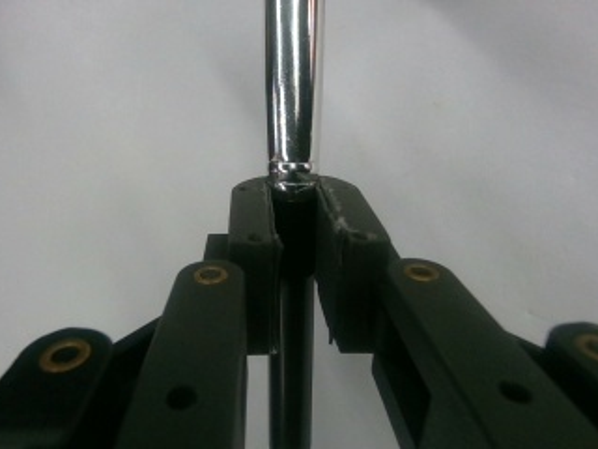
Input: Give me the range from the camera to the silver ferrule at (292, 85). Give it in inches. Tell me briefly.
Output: The silver ferrule at (292, 85) sits 3.1 in from the camera.
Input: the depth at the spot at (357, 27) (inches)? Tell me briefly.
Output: The spot at (357, 27) sits 6.8 in from the camera.
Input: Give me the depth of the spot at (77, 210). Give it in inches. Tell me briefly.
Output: The spot at (77, 210) sits 7.4 in from the camera.
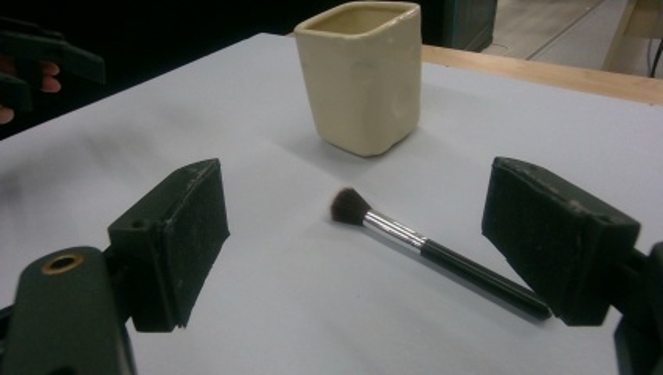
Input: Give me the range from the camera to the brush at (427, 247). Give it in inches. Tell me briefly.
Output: The brush at (427, 247) sits 8.2 in from the camera.
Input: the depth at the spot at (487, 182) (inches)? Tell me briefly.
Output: The spot at (487, 182) sits 10.0 in from the camera.
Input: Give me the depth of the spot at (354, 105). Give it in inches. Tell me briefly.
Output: The spot at (354, 105) sits 10.4 in from the camera.
